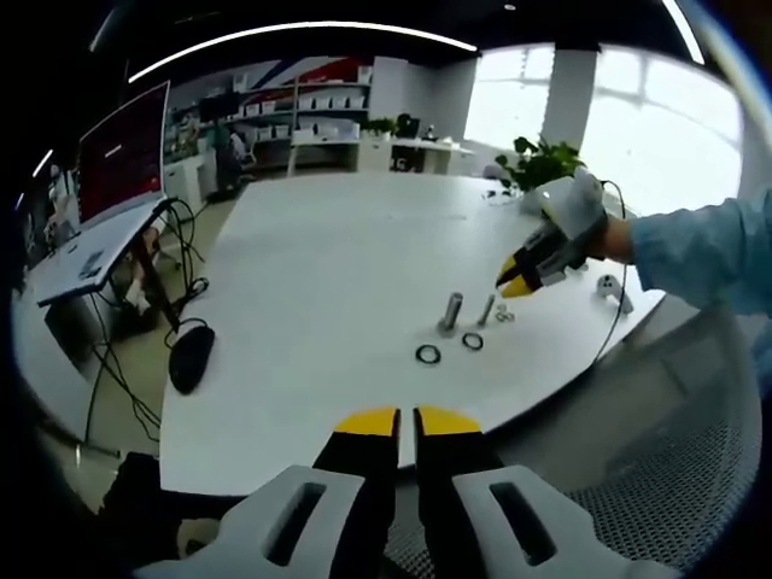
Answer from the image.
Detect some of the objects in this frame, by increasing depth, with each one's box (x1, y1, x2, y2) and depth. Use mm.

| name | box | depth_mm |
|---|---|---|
| metal bolt | [438, 292, 463, 334] | 369 |
| white desk | [160, 174, 621, 495] | 411 |
| green potted plant | [495, 138, 584, 212] | 839 |
| white desk | [287, 138, 475, 177] | 2668 |
| green potted plant | [361, 117, 397, 140] | 2696 |

